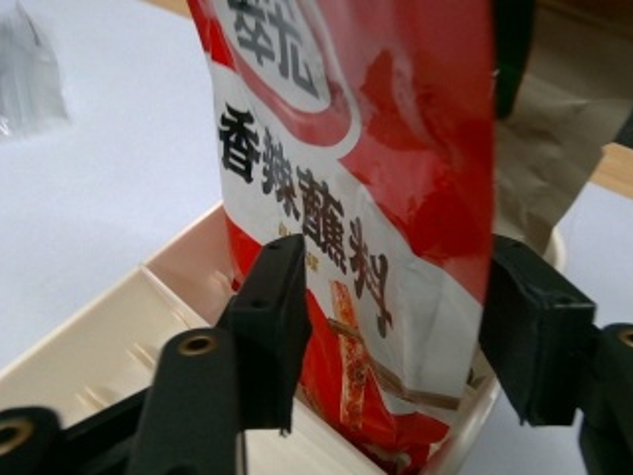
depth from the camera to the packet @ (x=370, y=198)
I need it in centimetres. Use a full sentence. In camera coordinates, the packet @ (x=370, y=198) has a depth of 7.8cm.
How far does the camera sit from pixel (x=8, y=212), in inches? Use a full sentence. Seen from the camera, pixel (x=8, y=212) lies at a depth of 11.4in.
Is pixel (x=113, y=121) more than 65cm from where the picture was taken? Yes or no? no
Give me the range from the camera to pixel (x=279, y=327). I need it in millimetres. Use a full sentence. From the lens, pixel (x=279, y=327) is about 72mm away.
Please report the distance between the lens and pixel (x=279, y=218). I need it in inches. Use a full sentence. Relative to the camera, pixel (x=279, y=218) sits at a depth of 6.0in.
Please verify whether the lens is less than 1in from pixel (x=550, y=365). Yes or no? no
